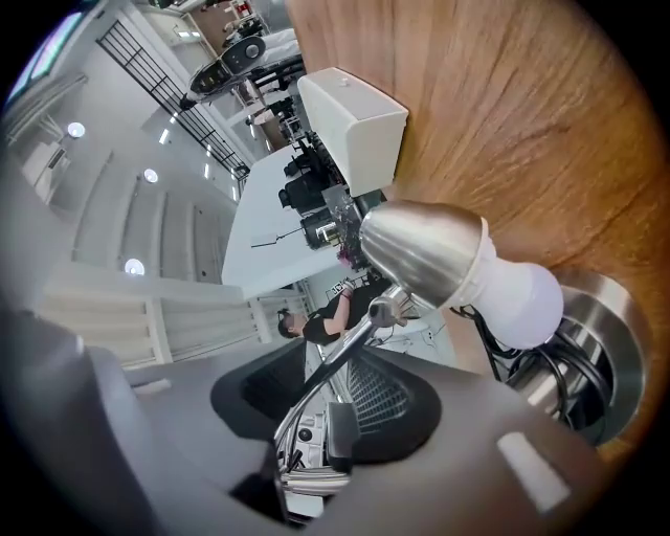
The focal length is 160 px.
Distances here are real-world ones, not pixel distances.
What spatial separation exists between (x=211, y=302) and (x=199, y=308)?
0.214 m

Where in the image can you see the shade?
(424, 250)

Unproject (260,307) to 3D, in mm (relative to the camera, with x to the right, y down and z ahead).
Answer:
(-1434, 817, 2933)

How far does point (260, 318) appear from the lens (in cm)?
289.8

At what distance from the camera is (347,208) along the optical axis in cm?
97.0

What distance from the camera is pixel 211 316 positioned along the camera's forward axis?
1914 mm

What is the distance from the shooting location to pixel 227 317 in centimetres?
221.1

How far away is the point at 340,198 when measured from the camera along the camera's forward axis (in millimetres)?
983

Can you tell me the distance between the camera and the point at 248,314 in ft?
9.008

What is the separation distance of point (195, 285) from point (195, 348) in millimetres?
781

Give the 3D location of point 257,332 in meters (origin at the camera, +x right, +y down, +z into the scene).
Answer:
(-1.464, 1.288, 2.779)

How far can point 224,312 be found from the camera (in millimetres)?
2185

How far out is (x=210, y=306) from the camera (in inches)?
77.34
